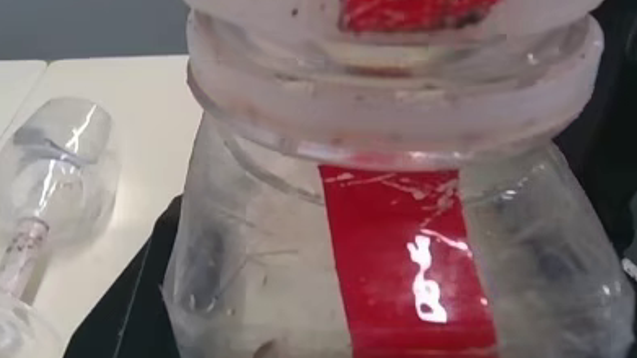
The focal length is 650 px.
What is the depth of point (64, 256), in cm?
40.0
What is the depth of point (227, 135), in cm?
6.5
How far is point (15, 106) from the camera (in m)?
0.556
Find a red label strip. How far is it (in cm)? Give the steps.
Position in the image: (422, 334)
Edges: (351, 354), (494, 335)
Size in the image = √((494 - 351)² + (354 - 335)²) = 144 px
True size ≈ 1.2 cm
Distance from the camera = focal length · true size / size in the image = 650 · 1.2 / 144 = 5.4 cm
